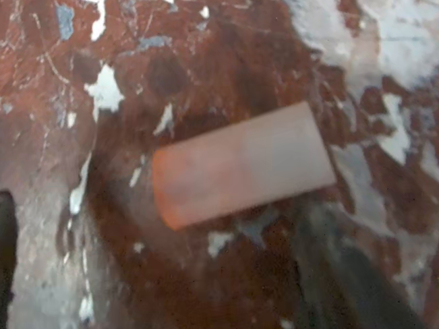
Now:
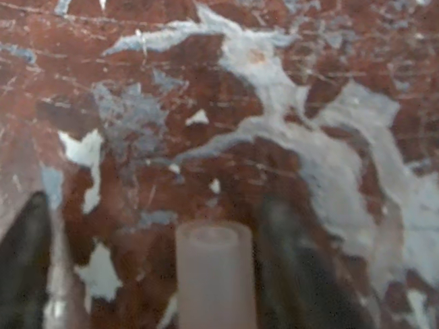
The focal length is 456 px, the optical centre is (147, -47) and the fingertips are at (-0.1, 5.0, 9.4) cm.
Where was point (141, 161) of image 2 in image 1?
out of view
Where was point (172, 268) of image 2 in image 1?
[166, 83]
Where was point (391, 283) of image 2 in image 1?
[367, 88]
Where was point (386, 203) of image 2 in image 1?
[364, 18]
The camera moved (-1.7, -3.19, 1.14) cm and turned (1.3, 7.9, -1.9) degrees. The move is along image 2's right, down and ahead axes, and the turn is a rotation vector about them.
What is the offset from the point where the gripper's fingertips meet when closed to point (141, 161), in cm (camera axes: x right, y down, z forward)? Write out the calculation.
Same point in image 1: out of view, so can't triangulate
Depth by eye: about 10.4 cm
Right of the camera: about -0.1 cm
Down from the camera: about 4.4 cm
From the fingertips = (right, down, depth) - fingertips = (-0.1, 4.4, 10.4) - (-0.1, 5.0, 9.4) = (0.0, -0.6, 1.0) cm
Between the fingers? maybe
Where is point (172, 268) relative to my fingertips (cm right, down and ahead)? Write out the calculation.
Same point in image 1: (166, 83)
Lens distortion: small
With the camera's turn undone = (166, 83) rotated by (-1.3, -7.9, 1.9) degrees = (98, 94)
Shift in y = 94 - 268 = -174 px
Pixels from centre = 94 - (-47) = 141 px
Depth = (focal length * move down - pixels from centre * move ahead) / shift = (456 * (-3.19) - 141 * 1.14) / (-174) = (-1454.64 - 160.74) / (-174) = -1615.38 / (-174) = 9.3 cm
Right of the camera: about 0.5 cm
Down from the camera: about 6.0 cm
From the fingertips = (right, down, depth) - fingertips = (0.5, 6.0, 9.3) - (-0.1, 5.0, 9.4) = (0.6, 1.0, -0.1) cm
Between the fingers? yes
